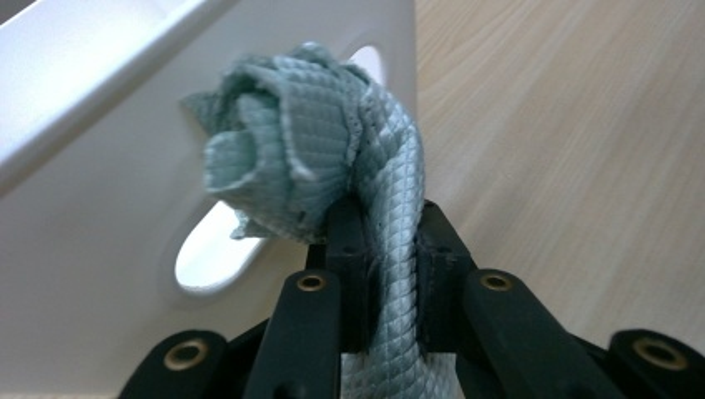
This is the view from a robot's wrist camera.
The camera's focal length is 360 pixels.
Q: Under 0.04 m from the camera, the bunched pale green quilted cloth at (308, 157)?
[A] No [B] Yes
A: A
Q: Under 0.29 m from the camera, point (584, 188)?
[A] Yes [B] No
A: A
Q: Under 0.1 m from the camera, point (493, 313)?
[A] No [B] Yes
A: B
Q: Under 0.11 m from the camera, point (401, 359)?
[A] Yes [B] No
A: A
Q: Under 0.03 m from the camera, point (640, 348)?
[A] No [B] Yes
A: A
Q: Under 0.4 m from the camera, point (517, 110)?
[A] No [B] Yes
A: B
